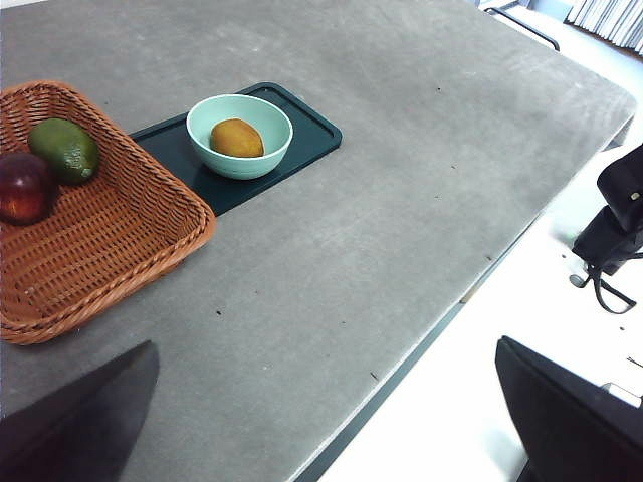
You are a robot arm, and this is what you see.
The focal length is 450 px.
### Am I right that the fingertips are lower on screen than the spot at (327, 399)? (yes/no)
No

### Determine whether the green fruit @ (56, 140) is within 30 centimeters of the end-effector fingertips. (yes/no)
No

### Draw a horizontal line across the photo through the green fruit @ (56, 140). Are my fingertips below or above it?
Below

